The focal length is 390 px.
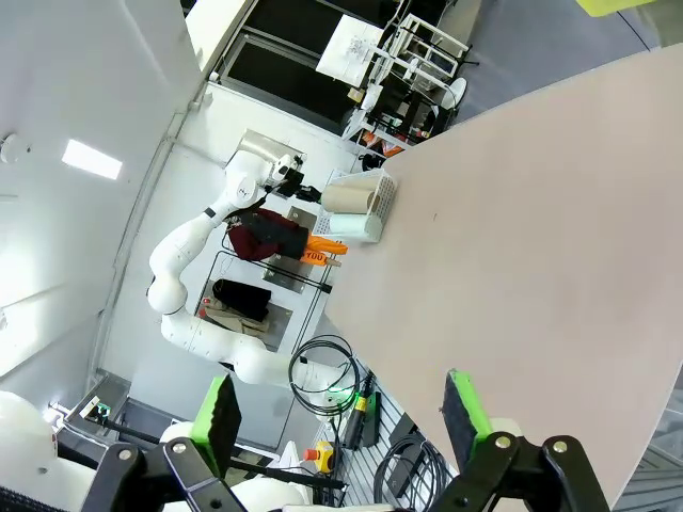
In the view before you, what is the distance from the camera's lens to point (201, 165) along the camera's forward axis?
4.267 metres

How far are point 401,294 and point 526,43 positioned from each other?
99.30 inches

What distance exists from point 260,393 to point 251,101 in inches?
138.39

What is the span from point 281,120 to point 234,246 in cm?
170.5

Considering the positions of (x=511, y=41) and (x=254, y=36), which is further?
(x=254, y=36)

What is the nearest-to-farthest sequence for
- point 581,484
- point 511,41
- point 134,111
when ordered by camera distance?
1. point 581,484
2. point 511,41
3. point 134,111

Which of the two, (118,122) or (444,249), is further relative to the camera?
(118,122)

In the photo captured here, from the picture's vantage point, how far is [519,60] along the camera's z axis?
7.450 feet

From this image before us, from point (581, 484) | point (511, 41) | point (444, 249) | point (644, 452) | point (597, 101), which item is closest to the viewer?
point (581, 484)

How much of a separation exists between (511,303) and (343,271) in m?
0.873

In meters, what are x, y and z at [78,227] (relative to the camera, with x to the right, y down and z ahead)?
(-2.158, -0.343, 2.640)

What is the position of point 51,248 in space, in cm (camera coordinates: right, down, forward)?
(-215.7, -16.1, 229.9)

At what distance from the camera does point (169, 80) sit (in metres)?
3.172

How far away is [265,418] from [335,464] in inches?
146.06

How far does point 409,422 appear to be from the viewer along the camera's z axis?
0.823 m

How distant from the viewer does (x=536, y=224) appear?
1.585 feet

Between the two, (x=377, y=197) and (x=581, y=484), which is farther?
(x=377, y=197)

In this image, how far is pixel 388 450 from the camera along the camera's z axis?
833 millimetres

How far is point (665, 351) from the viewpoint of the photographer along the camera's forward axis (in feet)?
0.807

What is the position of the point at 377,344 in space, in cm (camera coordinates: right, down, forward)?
(7.7, 16.4, 84.1)

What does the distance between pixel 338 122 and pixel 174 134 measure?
6.574 ft

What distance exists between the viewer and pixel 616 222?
1.145 feet

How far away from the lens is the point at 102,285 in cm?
363.7
